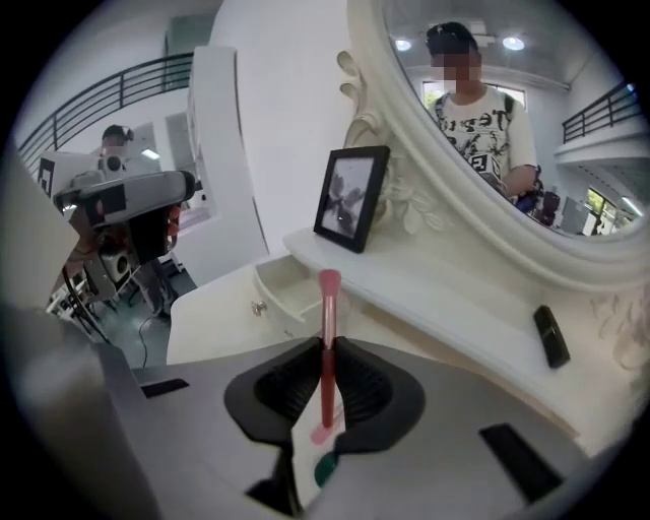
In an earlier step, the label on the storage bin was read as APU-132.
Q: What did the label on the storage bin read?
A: APU-132
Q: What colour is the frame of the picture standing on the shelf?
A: The picture frame is black.
Q: Estimate the camera's range to point [266, 177]. Tell me briefly.
A: 68.0 cm or so.
Q: Of the two, the small drawer at pixel [287, 287] and point [395, 197], which is closest to the camera? Answer in a sentence.
A: That's point [395, 197].
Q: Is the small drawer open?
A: Yes, it is open.
Q: Give an estimate of the distance between point [266, 177] and point [395, 197]. Answer in a sentence.
A: My estimate is 69.2 cm.
Q: Distance between the small drawer at pixel [287, 287] and point [409, 331] please
Tell me briefly.
A: 23.5 cm
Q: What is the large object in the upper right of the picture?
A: It is a mirror with an ornate frame.
